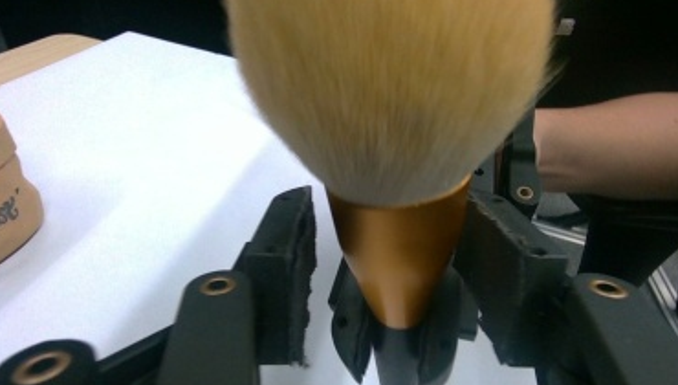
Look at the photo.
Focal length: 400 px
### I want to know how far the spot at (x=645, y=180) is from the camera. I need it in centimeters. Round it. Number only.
27

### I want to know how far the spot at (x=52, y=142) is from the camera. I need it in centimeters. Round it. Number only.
34

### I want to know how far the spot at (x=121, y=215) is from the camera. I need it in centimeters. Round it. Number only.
29

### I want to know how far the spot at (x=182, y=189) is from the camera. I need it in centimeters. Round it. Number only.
32

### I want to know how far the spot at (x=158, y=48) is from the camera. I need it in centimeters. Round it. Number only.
51

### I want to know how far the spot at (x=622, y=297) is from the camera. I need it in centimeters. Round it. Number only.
6

